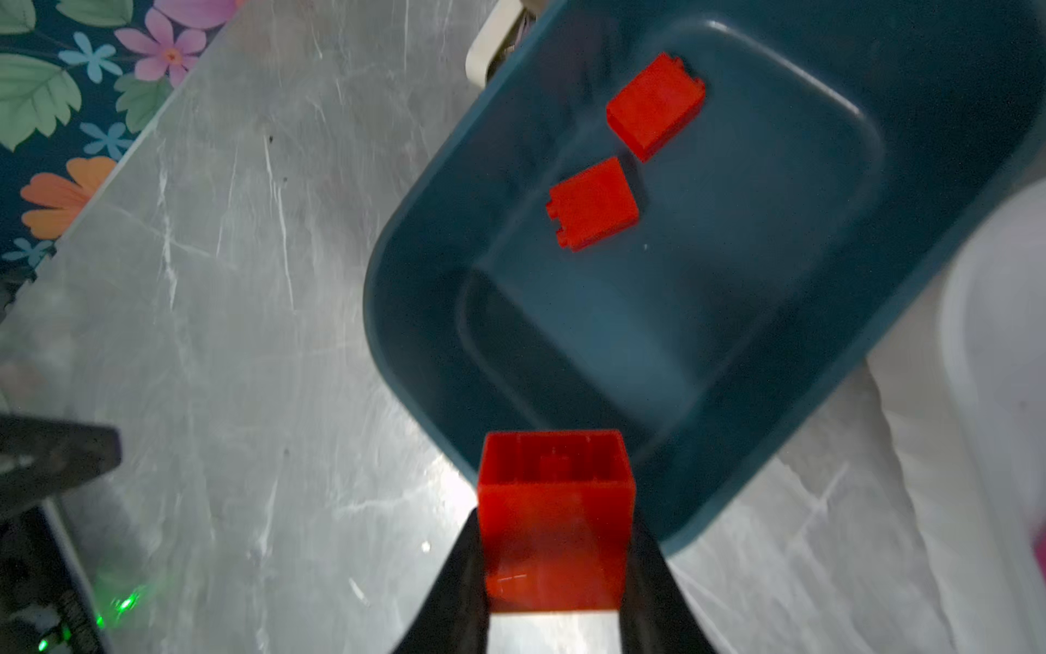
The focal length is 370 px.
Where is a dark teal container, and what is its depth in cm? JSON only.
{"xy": [792, 340], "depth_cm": 15.6}
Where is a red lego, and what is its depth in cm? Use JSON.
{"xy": [554, 520], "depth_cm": 7.3}
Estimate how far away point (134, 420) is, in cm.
25.8
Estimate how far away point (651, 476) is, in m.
0.17
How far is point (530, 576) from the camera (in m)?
0.08
